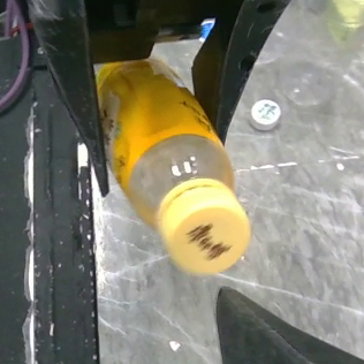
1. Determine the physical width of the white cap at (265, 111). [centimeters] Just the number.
3.0
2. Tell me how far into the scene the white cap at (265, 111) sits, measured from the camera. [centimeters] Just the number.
46.9
